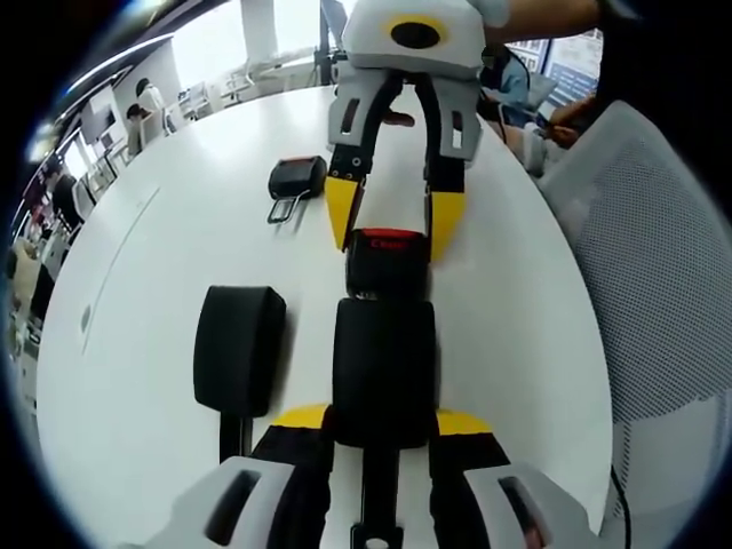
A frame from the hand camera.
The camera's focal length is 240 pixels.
(1) By what amount is pixel (381, 196) deeper than pixel (208, 458)? Round it.
Solution: 11 centimeters
(2) i need the depth for pixel (238, 418)
Round it.
Solution: 11 centimeters
(3) distance from pixel (357, 304) to pixel (381, 196)? Round it.
Solution: 13 centimeters
(4) how far away is pixel (255, 337) from the camera in this shot
Round it.
Solution: 11 centimeters
(5) What is the Euclidean distance between pixel (394, 239) and pixel (208, 458)? Round it.
Solution: 19 centimeters
(6) Which object has the greater depth, pixel (357, 304) or pixel (394, 239)?
Solution: Pixel (394, 239)
